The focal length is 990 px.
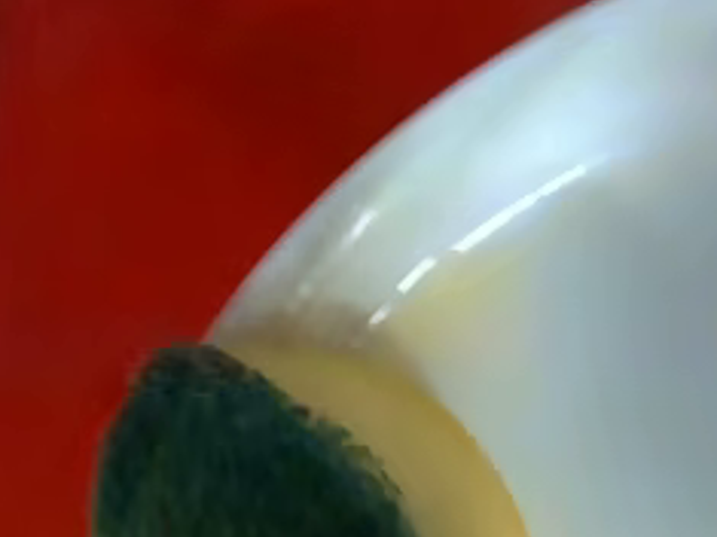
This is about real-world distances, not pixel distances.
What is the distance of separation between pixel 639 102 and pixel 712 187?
0.042 ft

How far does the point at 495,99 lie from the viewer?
12.0cm

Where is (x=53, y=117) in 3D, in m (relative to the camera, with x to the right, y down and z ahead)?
(-0.039, -0.019, 0.123)

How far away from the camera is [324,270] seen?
0.118 m

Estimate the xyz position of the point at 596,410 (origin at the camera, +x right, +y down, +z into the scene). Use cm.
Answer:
(2.7, 1.6, 12.0)

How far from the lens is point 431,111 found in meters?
0.119

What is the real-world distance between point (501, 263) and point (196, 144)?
0.040m

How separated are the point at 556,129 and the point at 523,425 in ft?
0.113

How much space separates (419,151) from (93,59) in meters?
0.043

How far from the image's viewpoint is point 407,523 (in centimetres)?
11.1

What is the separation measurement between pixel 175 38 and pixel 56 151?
0.068 ft

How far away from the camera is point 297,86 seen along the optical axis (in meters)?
0.125

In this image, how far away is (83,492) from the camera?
0.117m

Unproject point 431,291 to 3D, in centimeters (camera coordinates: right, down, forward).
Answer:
(0.8, 0.3, 12.1)

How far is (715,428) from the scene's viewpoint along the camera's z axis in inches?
4.75

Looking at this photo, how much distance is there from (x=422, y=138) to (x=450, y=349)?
2.5 centimetres

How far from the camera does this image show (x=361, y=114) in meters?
0.125

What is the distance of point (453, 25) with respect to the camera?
0.415 ft
